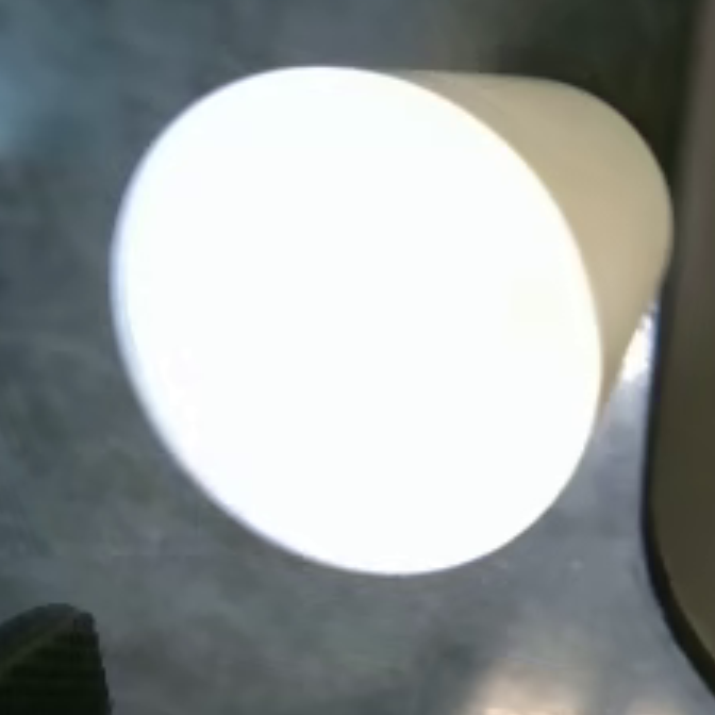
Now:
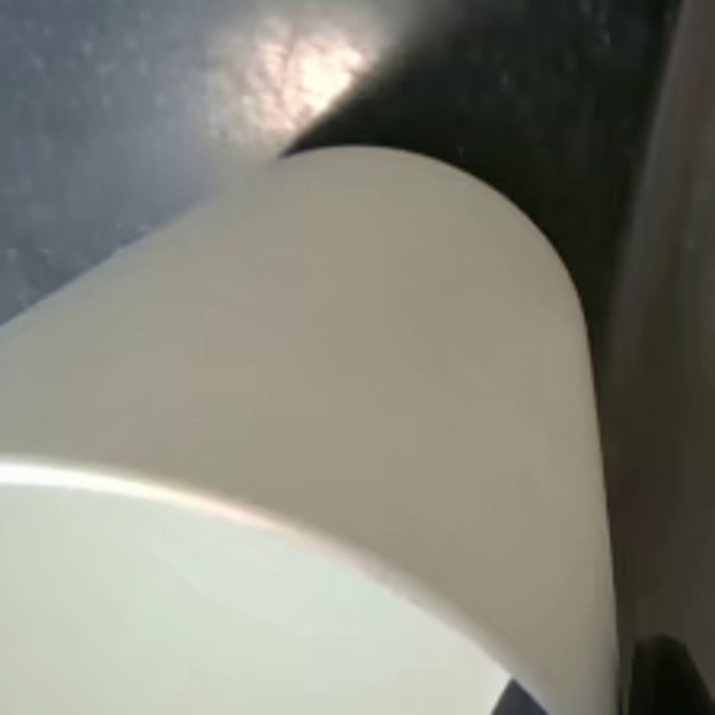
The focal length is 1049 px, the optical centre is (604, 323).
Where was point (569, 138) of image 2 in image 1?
[636, 89]
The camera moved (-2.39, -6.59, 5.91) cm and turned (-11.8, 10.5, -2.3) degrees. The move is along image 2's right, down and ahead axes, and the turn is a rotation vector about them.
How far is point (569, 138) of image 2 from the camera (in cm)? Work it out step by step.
Same point in image 1: (636, 89)
Lens distortion: small
Without the rotation = (636, 89) rotated by (11.8, -10.5, 2.3) degrees = (452, -159)
Parallax in y = -159 - 138 = -297 px
Pixels from centre = -159 - 323 = -482 px
Depth = (focal length * move down - pixels from centre * move ahead) / parallax = (1049 * (-6.59) - (-482) * 5.91) / (-297) = (-6912.91 - (-2848.62)) / (-297) = -4064.29 / (-297) = 13.7 cm
